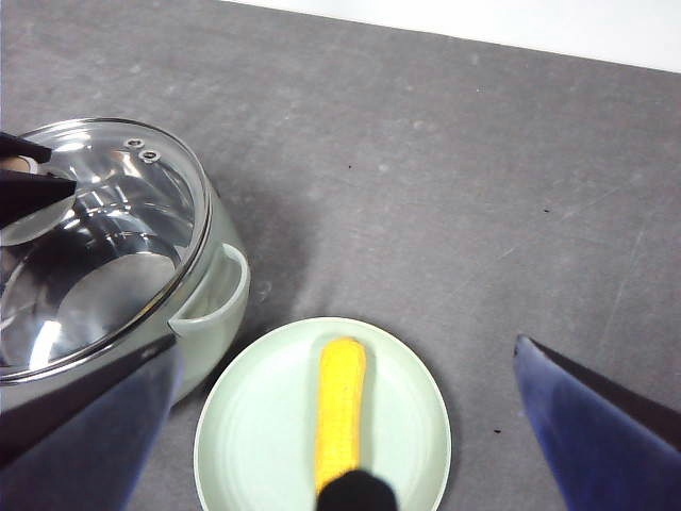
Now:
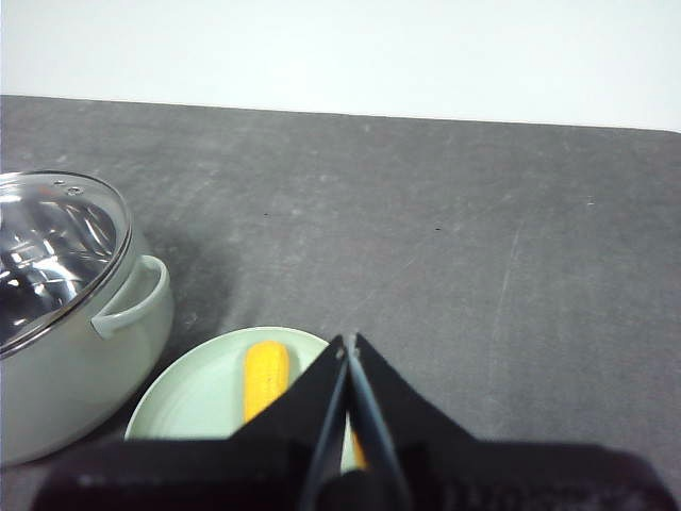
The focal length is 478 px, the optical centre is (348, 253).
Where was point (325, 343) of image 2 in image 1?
[404, 347]
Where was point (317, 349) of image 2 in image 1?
[396, 351]
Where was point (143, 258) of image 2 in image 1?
[223, 247]
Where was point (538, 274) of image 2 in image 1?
[661, 288]
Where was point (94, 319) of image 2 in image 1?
[172, 321]
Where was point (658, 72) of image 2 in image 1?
out of view
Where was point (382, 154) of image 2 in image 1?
[490, 99]
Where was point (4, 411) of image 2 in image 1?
hidden
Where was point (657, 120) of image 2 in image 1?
out of view
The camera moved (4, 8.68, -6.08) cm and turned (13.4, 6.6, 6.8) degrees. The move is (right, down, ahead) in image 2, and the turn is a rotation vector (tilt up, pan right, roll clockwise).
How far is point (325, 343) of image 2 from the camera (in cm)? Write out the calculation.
In image 1: (404, 347)
Lens distortion: small
Without the rotation = (404, 347) rotated by (-13.4, -6.6, -6.8) degrees = (369, 465)
Shift in y = 465 - 343 = 122 px
Pixels from centre = 465 - 253 = 212 px
Depth = (focal length * move down - pixels from centre * move ahead) / shift = (478 * 8.68 - 212 * (-6.08)) / 122 = (4149.04 - (-1288.96)) / 122 = 5438 / 122 = 44.6 cm
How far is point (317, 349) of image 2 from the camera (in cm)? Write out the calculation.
In image 1: (396, 351)
Lens distortion: small
Without the rotation = (396, 351) rotated by (-13.4, -6.6, -6.8) degrees = (361, 471)
Shift in y = 471 - 349 = 122 px
Pixels from centre = 471 - 253 = 218 px
Depth = (focal length * move down - pixels from centre * move ahead) / shift = (478 * 8.68 - 218 * (-6.08)) / 122 = (4149.04 - (-1325.44)) / 122 = 5474.48 / 122 = 44.9 cm
